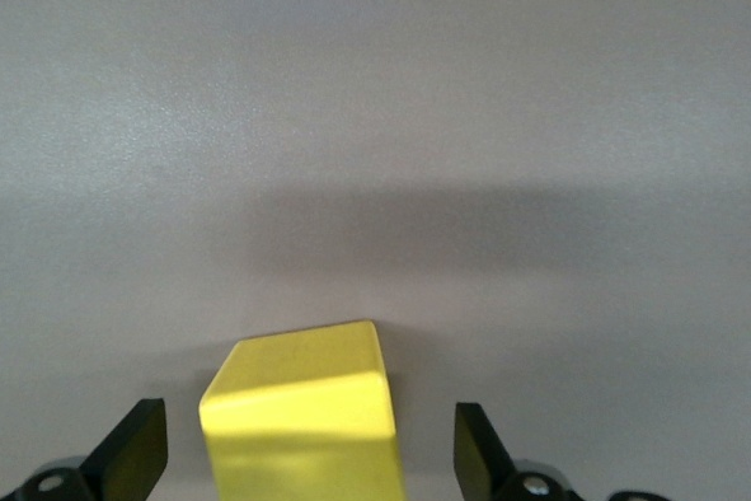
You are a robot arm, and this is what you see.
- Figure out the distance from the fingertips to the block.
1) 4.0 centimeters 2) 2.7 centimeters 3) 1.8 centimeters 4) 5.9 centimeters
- 1
